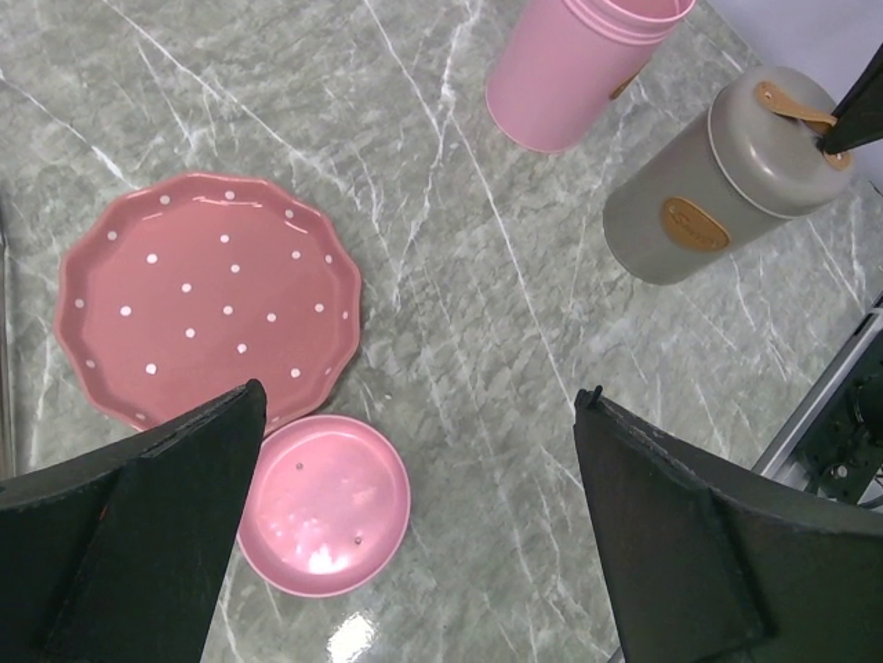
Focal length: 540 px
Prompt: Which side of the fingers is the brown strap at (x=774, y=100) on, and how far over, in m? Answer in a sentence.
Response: The lateral shift required before the jaws line up with the brown strap at (x=774, y=100) is 0.227 m to the right.

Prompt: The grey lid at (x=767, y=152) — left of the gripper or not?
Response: no

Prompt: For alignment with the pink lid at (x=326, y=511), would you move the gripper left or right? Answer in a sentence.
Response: Measured against the claw, the pink lid at (x=326, y=511) lies left.

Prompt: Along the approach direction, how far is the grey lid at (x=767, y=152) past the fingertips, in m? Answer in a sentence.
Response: In the gripper's forward direction, the gap from the tips to the grey lid at (x=767, y=152) measures 0.236 m.

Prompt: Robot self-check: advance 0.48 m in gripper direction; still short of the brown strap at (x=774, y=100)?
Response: no

